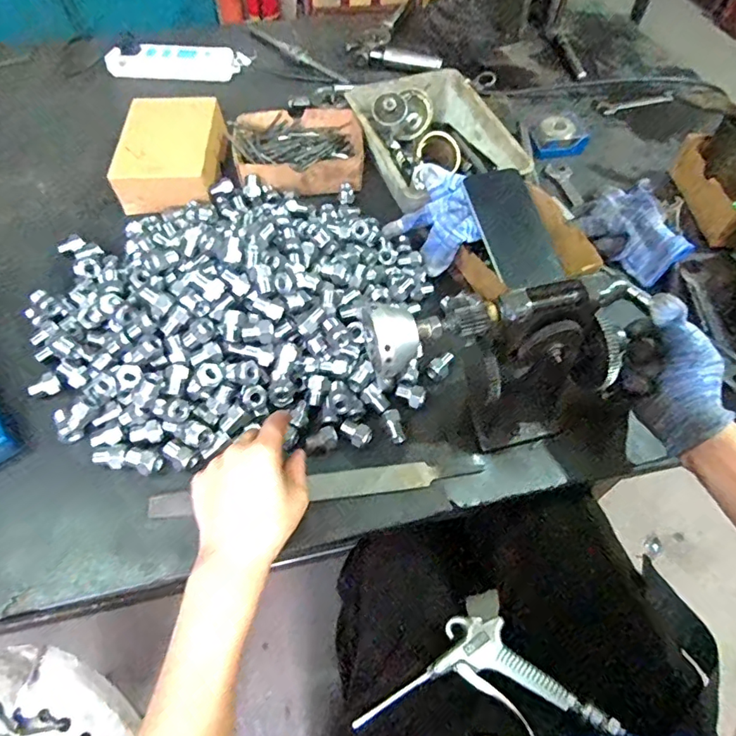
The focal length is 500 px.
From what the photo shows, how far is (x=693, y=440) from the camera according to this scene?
41.5 centimetres

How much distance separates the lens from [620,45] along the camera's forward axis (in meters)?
0.960

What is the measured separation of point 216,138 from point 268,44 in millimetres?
332

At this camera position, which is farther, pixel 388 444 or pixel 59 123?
pixel 59 123

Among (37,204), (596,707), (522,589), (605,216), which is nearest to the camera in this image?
(596,707)

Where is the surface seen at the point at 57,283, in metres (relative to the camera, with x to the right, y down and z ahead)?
(-0.377, -0.103, 0.612)

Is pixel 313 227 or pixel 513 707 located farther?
pixel 313 227

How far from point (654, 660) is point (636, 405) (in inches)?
9.68

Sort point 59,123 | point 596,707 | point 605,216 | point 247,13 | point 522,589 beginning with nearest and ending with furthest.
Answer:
point 596,707, point 522,589, point 605,216, point 59,123, point 247,13

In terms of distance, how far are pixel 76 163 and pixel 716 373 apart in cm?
85.5

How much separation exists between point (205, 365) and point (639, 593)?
0.481m

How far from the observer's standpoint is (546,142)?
2.415 ft

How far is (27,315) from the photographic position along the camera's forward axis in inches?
22.08

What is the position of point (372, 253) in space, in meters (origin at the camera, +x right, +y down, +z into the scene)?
(0.005, -0.137, 0.601)

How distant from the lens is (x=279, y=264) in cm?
51.9

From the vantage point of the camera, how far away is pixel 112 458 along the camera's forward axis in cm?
46.0

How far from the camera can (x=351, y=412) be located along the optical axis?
19.35 inches

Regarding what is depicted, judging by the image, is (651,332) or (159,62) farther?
(159,62)

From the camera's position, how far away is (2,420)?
472 millimetres

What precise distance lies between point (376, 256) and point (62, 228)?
0.421 metres

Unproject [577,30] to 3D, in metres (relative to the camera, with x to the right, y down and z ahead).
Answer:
(0.394, -0.636, 0.948)

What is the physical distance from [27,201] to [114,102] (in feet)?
0.824

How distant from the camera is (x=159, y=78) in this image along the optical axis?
840mm
